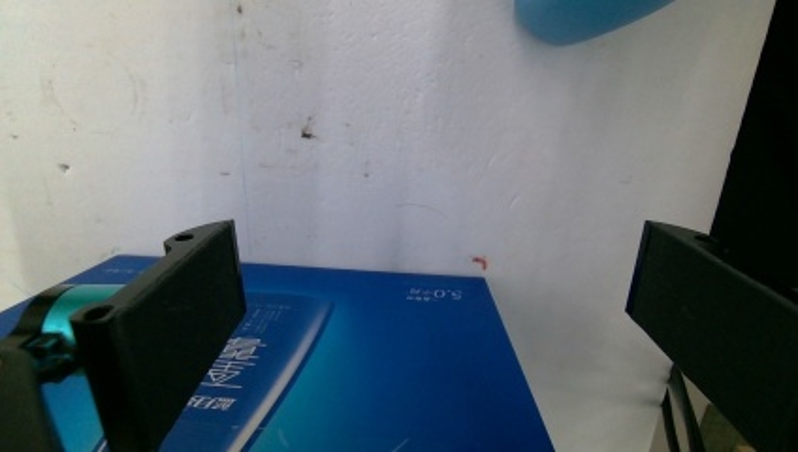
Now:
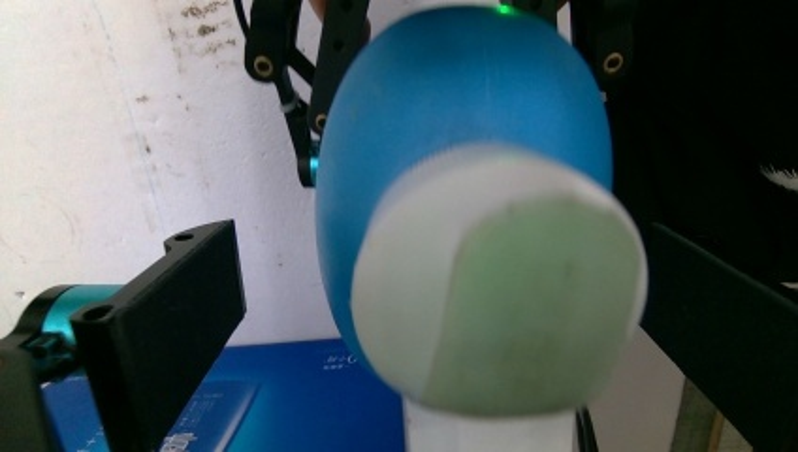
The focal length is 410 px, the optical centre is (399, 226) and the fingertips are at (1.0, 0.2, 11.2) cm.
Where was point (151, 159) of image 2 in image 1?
[241, 22]
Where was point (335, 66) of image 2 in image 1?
out of view
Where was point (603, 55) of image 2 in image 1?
out of view
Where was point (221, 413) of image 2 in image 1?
[291, 326]
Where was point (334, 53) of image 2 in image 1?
out of view
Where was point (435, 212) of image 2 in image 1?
out of view
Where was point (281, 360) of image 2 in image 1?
[357, 285]
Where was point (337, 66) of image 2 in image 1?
out of view
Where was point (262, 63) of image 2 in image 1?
out of view
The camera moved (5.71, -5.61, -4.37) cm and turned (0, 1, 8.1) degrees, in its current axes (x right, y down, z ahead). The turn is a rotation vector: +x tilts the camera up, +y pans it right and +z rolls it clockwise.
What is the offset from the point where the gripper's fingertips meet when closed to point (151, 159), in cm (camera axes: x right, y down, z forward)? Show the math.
Same point in image 1: (241, 22)
Lens distortion: small
With the camera's turn undone = (241, 22) rotated by (0, -1, -8.1) degrees = (205, 45)
Parallax in y = 45 - 159 = -114 px
Pixels from centre = 45 - 226 = -181 px
Depth = (focal length * move down - pixels from centre * move ahead) / parallax = (410 * (-5.61) - (-181) * (-4.37)) / (-114) = (-2300.1 - 790.97) / (-114) = -3091.07 / (-114) = 27.1 cm
Right of the camera = (x - centre x) * depth / focal length = (151 - 399) * 27.1 / 410 = -16.4 cm
Down from the camera = (y - centre y) * depth / focal length = (159 - 226) * 27.1 / 410 = -4.4 cm
From the fingertips = (right, down, depth) - fingertips = (-16.4, -4.4, 27.1) - (1.0, 0.2, 11.2) = (-17.4, -4.6, 15.9) cm
Between the fingers? no
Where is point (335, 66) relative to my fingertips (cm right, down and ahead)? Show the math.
Same point in image 1: out of view, so can't triangulate
Depth by eye ~ 13.0 cm
Right of the camera = (x - centre x) * depth / focal length = (335 - 399) * 13.0 / 410 = -2.0 cm
Down from the camera = (y - centre y) * depth / focal length = (66 - 226) * 13.0 / 410 = -5.1 cm
From the fingertips = (right, down, depth) - fingertips = (-2.0, -5.1, 13.0) - (1.0, 0.2, 11.2) = (-3.0, -5.3, 1.8) cm
Between the fingers? no
